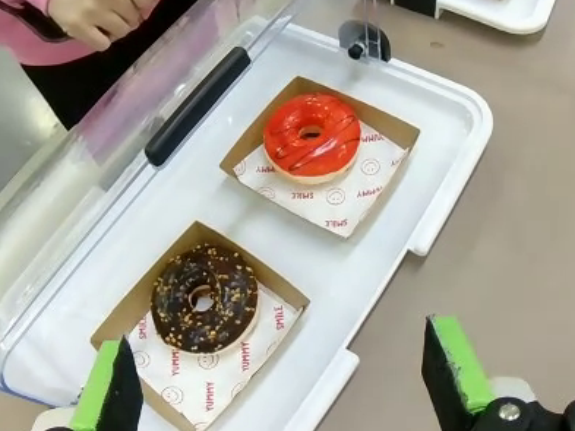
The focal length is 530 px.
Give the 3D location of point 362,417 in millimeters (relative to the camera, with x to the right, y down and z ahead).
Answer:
(60, 162, 402)

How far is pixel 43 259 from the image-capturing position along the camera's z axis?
292mm

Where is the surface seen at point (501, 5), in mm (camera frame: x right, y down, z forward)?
(259, -248, 565)

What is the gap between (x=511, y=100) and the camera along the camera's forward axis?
51.5 cm

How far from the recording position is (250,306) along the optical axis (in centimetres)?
41.8

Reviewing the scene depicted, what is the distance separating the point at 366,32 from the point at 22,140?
1754 mm

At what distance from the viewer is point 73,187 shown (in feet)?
1.034

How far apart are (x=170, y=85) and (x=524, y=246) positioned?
1.085 feet

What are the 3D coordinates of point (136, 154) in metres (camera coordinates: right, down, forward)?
(-0.091, -0.037, 0.309)

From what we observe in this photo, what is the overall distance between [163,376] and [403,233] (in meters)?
0.242

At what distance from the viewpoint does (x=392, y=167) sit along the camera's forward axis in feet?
1.609

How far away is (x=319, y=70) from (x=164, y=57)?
0.240m

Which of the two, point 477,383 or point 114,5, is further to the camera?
point 114,5

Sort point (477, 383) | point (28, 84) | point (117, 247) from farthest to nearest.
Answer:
1. point (28, 84)
2. point (117, 247)
3. point (477, 383)

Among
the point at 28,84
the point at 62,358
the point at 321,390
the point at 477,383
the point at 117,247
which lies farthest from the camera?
the point at 28,84

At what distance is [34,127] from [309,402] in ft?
6.074

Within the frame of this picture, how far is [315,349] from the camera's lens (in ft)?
1.388

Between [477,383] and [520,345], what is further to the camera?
[520,345]

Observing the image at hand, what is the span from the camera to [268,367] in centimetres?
42.3

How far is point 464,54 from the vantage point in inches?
21.66

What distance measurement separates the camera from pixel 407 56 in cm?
55.9

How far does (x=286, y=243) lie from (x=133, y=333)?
159 millimetres

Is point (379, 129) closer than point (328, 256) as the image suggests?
No
